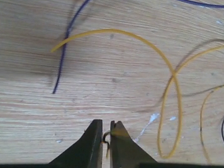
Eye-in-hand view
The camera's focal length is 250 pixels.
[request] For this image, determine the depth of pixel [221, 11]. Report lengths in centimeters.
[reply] 20.7 cm
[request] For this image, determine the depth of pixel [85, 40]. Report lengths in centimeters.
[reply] 16.4 cm
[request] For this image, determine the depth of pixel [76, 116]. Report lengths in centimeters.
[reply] 18.6 cm
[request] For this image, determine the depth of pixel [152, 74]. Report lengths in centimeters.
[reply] 20.2 cm
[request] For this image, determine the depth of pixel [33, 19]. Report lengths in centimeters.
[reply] 14.4 cm
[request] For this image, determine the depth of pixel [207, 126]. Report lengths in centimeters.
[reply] 26.7 cm
